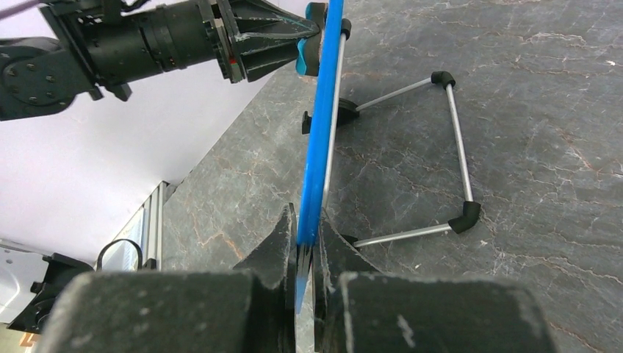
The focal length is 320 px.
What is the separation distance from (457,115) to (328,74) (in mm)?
186

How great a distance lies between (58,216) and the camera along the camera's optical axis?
0.658 metres

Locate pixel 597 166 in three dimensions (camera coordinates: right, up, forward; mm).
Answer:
(171, 7, 187)

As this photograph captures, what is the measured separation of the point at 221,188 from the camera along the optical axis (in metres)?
0.494

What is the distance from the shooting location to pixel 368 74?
37.6 cm

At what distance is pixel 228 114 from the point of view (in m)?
0.663

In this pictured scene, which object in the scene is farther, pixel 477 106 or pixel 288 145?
pixel 288 145

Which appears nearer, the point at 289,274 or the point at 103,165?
the point at 289,274

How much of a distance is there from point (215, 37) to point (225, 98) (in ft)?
1.245

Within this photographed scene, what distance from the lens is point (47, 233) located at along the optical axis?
0.670 metres

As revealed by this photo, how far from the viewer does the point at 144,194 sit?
70.2cm

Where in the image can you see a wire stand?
(457, 139)

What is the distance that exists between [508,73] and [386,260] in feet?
0.589

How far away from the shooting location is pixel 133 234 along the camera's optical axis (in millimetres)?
659

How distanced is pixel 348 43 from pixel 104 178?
55.3 centimetres

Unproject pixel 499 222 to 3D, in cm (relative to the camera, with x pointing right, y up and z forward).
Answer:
(12.5, -3.0, 20.9)

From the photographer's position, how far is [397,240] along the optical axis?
9.93 inches

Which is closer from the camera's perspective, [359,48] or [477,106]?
[477,106]
